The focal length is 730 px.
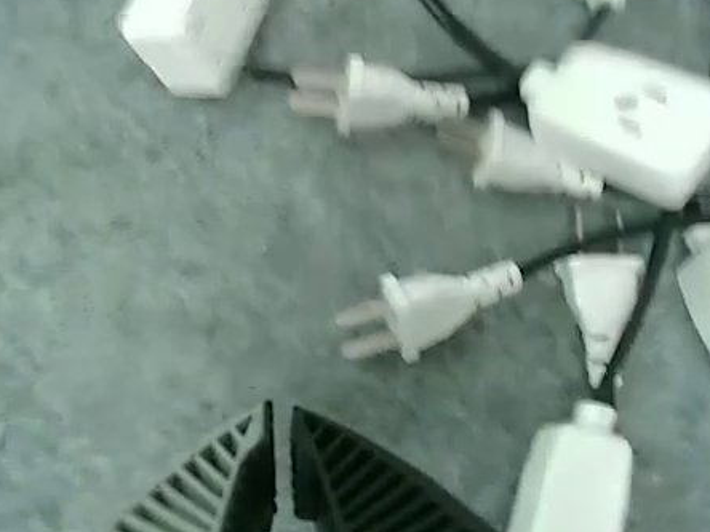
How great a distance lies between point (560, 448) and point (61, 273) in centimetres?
11.9

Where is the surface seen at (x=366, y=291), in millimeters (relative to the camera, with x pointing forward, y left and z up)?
(172, -3, -6)

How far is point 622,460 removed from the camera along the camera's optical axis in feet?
0.54

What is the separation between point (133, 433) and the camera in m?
0.17

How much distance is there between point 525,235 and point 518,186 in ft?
0.04

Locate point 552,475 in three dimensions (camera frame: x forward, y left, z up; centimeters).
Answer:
(16.1, -4.4, -4.6)

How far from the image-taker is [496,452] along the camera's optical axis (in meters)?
0.18

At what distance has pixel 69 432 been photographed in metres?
0.16

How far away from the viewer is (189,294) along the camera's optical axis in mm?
168

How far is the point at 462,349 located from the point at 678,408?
58 mm

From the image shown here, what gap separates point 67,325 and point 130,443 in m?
0.03

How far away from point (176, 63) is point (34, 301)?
6.3cm

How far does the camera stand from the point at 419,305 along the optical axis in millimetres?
163

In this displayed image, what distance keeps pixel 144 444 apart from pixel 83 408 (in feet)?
0.05

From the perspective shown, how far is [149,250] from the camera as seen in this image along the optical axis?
16.7 centimetres

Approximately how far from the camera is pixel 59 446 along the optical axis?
0.16 m

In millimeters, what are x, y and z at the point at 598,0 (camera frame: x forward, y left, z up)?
(178, -58, 63)

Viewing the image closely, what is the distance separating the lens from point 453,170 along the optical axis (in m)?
0.18
